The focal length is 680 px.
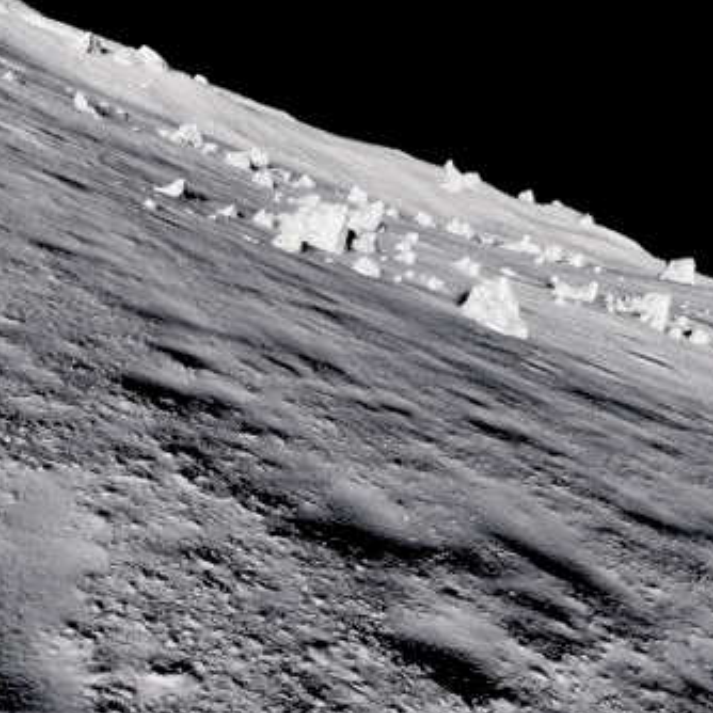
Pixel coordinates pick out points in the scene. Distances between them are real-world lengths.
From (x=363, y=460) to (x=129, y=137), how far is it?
27337 mm

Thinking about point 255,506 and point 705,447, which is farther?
point 705,447

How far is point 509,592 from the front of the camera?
4623mm

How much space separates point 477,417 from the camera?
8527mm

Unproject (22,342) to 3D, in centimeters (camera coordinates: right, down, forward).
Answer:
(-260, -13, 577)

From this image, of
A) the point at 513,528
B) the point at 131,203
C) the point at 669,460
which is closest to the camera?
the point at 513,528

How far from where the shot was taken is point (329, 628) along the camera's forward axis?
143 inches

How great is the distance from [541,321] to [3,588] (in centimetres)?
1906

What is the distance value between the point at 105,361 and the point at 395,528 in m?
2.84

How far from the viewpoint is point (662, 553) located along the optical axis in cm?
632

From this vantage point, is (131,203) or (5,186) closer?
(5,186)

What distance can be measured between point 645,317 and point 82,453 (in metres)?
28.0

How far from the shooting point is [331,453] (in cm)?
582

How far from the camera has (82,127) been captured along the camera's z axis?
86.2 feet

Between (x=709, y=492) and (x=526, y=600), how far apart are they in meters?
5.98

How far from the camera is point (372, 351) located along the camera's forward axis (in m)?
9.87

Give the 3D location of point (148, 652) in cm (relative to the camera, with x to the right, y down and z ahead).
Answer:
(-86, 125, 310)

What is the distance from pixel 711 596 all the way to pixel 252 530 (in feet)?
13.6

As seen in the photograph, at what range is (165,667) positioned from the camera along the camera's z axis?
120 inches

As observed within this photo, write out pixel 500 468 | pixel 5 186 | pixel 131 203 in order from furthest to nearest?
1. pixel 131 203
2. pixel 5 186
3. pixel 500 468

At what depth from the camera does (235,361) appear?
23.7ft

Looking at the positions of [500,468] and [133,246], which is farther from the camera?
[133,246]

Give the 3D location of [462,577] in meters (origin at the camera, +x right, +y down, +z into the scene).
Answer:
(0.73, 1.47, 4.60)
